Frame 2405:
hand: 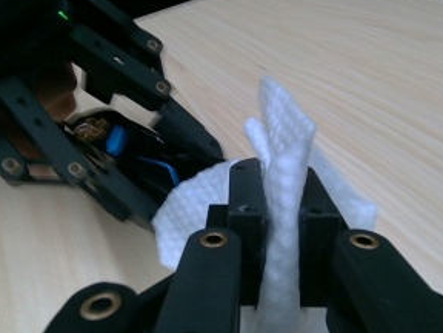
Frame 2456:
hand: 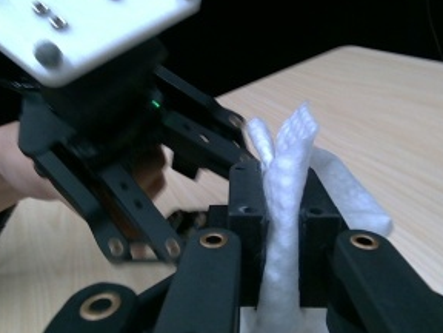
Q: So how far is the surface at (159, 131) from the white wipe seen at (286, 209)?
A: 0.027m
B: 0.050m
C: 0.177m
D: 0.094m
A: D: 0.094m
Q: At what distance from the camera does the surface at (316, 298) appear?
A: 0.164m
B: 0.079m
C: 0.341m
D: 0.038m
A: B: 0.079m
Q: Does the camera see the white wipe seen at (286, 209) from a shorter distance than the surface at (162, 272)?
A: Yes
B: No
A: A: Yes
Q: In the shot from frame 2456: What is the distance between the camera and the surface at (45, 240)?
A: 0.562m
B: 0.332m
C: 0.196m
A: B: 0.332m
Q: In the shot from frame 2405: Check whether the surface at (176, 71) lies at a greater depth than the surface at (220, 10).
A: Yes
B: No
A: B: No
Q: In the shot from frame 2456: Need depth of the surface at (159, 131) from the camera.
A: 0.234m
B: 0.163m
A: B: 0.163m
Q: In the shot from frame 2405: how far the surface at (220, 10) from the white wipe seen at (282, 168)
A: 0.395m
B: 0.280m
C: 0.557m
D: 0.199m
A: A: 0.395m
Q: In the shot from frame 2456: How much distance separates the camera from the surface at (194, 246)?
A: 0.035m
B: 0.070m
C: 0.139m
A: B: 0.070m
